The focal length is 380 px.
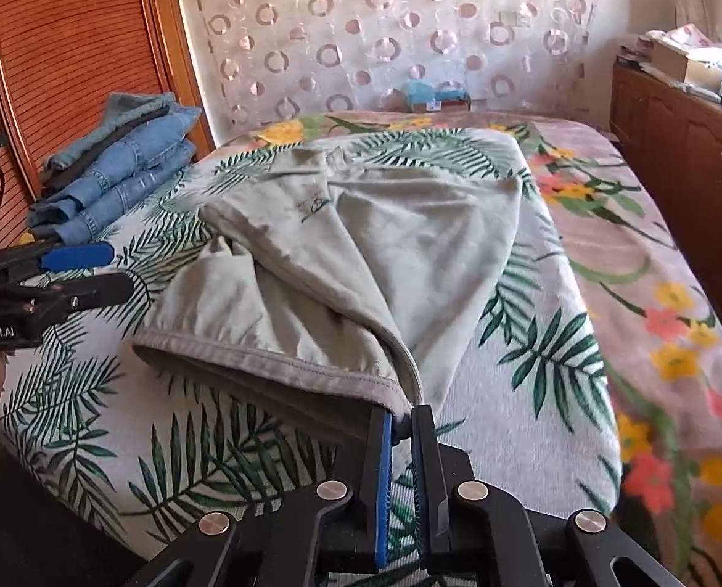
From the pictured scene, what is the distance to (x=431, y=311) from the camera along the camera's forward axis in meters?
0.188

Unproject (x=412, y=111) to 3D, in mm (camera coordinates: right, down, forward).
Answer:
(240, -914, 1779)

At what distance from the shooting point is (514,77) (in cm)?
164.0

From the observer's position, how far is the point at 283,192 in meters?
0.294

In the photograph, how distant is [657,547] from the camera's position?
24.0 centimetres

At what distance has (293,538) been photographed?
60 mm

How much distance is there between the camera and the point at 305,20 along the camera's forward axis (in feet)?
5.520

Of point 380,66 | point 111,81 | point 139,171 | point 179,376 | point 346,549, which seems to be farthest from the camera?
point 380,66

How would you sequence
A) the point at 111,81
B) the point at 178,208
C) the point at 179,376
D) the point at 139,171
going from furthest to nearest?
the point at 111,81 → the point at 139,171 → the point at 178,208 → the point at 179,376

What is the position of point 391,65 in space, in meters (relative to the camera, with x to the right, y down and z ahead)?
(0.135, -1.204, 1.789)

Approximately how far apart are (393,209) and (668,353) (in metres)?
0.453

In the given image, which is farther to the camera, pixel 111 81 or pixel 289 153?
pixel 111 81

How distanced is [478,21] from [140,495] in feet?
6.959

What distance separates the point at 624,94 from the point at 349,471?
209.4cm

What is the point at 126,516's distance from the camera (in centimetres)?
13.5

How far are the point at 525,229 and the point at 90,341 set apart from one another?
323 millimetres

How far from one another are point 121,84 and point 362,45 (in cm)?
125.2

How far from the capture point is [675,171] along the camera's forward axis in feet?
3.542

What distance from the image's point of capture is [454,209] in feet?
0.829

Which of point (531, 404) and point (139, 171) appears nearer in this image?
point (531, 404)

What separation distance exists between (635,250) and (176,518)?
777 millimetres

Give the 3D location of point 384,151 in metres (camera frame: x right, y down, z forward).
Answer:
(0.023, -0.155, 0.405)

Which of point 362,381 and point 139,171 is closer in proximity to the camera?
point 362,381
